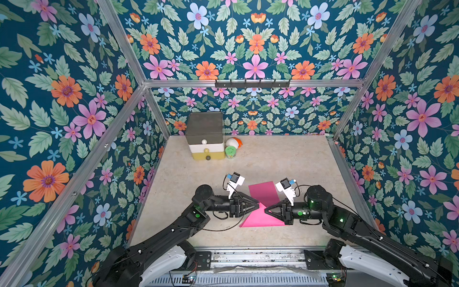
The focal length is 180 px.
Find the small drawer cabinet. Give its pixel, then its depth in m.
(204, 136), 0.945 m
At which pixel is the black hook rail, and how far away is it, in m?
(245, 85), 0.948 m
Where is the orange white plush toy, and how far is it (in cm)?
(232, 141), 111.3 cm
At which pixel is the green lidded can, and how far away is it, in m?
(230, 151), 1.070 m
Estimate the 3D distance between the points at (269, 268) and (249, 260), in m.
0.092
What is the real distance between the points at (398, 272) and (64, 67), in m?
1.183
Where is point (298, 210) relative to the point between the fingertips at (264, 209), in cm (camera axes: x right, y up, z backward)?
10.9, 1.9, 5.8
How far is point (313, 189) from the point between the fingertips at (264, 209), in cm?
19.6
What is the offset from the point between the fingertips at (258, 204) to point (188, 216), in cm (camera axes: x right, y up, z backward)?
-23.8, -2.4, 4.9
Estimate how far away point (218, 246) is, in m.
0.801
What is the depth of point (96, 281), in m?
0.425
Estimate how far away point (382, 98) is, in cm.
85.3
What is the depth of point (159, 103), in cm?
106.9
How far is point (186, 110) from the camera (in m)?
1.101
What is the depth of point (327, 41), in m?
0.808
